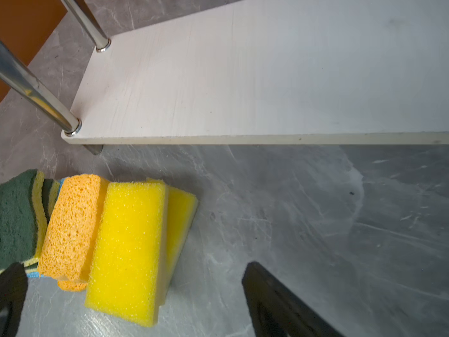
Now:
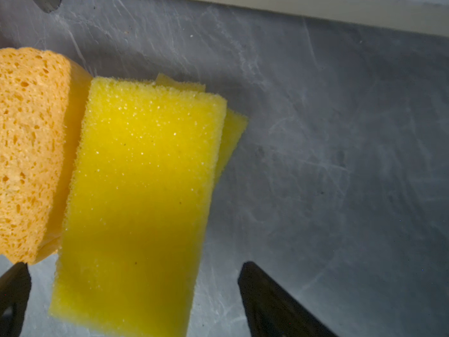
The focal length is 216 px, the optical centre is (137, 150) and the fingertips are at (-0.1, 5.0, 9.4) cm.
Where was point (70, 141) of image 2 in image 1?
[99, 212]
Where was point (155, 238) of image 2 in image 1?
[134, 254]
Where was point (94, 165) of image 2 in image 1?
[108, 222]
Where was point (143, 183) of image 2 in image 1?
[129, 227]
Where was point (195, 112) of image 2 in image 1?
[150, 191]
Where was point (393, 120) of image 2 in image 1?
[288, 186]
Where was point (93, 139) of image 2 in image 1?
[108, 209]
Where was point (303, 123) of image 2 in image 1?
[235, 195]
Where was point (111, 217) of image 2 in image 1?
[115, 246]
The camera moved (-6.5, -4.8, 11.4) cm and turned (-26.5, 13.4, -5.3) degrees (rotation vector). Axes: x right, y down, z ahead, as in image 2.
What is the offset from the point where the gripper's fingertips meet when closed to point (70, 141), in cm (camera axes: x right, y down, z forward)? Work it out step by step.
Same point in image 1: (99, 212)
Lens distortion: small, but non-square pixels can throw off triangulation
Depth ≈ 11.6 cm
Right of the camera = (x - centre x) * depth / focal length = (70 - 137) * 11.6 / 216 = -3.6 cm
Down from the camera = (y - centre y) * depth / focal length = (141 - 150) * 11.6 / 216 = -0.5 cm
Offset = (right, down, depth) - fingertips = (-3.6, -0.5, 11.6) - (-0.1, 5.0, 9.4) = (-3.5, -5.5, 2.2) cm
Between the fingers? no
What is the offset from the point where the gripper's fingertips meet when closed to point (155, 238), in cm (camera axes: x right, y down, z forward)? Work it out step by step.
Same point in image 1: (134, 254)
Lens distortion: small
Without the rotation = (134, 254) rotated by (26.5, -13.4, 5.3) degrees = (80, 145)
Parallax in y = 145 - 238 = -93 px
Pixels from centre = 145 - 150 = -5 px
Depth = (focal length * move down - pixels from centre * move ahead) / parallax = (216 * (-4.8) - (-5) * 11.4) / (-93) = (-1036.8 - (-57)) / (-93) = -979.8 / (-93) = 10.5 cm
Right of the camera ≈ 0.9 cm
Down from the camera ≈ 4.1 cm
Offset = (right, down, depth) - fingertips = (0.9, 4.1, 10.5) - (-0.1, 5.0, 9.4) = (1.0, -0.9, 1.1) cm
Between the fingers? maybe
